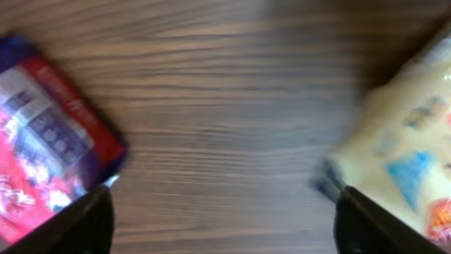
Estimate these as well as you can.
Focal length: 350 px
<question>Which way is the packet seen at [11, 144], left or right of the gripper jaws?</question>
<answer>Left</answer>
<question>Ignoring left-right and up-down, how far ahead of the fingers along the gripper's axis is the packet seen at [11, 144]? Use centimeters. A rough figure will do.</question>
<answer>11 cm</answer>
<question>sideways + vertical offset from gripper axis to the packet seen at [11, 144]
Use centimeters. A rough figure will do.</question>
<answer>Left: 14 cm, down: 6 cm</answer>
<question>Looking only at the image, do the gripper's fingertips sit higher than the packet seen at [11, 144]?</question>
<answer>No</answer>
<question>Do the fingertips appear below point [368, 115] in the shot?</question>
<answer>Yes</answer>
